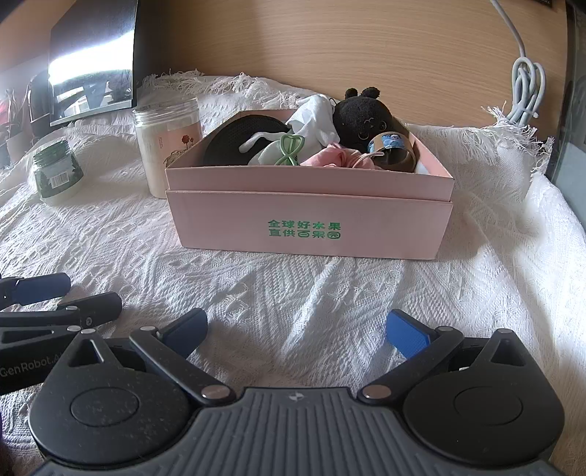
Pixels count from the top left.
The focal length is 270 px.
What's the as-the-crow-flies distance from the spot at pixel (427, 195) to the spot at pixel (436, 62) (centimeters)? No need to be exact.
roughly 25 centimetres
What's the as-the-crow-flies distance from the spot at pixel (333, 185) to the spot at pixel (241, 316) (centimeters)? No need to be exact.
roughly 10 centimetres
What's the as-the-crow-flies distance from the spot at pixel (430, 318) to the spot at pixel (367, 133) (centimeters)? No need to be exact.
roughly 18 centimetres
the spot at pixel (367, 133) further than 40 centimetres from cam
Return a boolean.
false
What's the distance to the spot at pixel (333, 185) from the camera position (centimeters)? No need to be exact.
roughly 16 centimetres
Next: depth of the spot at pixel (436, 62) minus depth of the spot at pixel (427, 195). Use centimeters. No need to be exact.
roughly 10 centimetres
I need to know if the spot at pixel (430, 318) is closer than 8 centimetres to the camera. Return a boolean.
false
